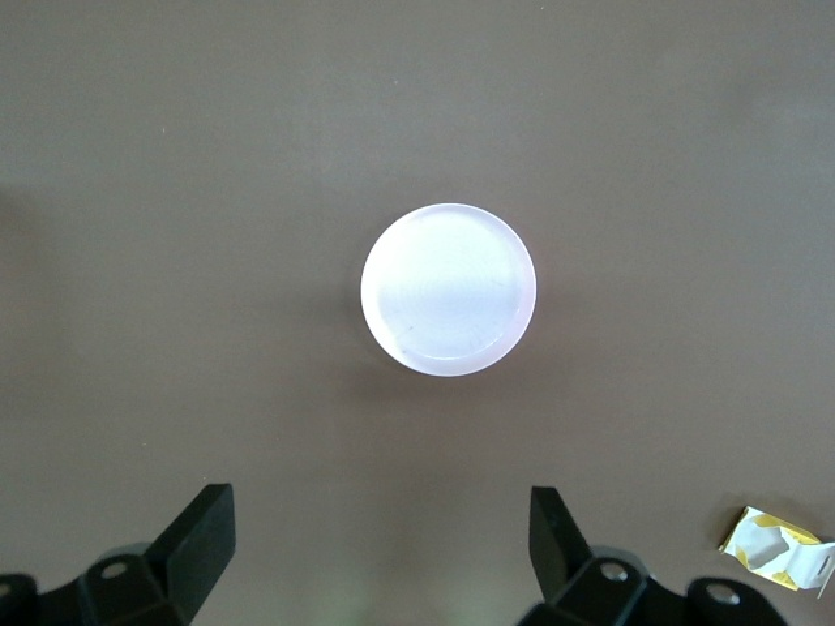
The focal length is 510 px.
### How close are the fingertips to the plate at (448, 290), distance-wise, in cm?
39.7cm.

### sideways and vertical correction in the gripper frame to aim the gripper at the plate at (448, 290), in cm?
4.4cm to the right, 4.2cm up.

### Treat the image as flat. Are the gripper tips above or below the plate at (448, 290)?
Below.

